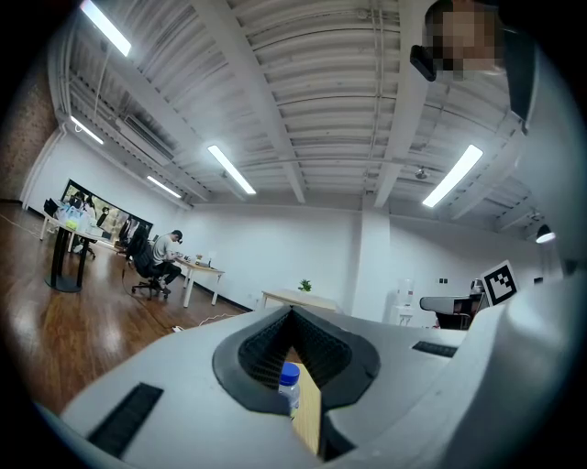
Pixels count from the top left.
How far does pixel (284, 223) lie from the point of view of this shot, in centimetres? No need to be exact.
303 cm
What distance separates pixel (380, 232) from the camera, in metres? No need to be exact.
2.25 m
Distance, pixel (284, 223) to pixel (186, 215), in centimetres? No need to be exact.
378 cm
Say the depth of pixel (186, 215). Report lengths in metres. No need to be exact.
4.23 m
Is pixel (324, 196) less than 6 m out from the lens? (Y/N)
Y
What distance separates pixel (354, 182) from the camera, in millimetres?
2394 mm
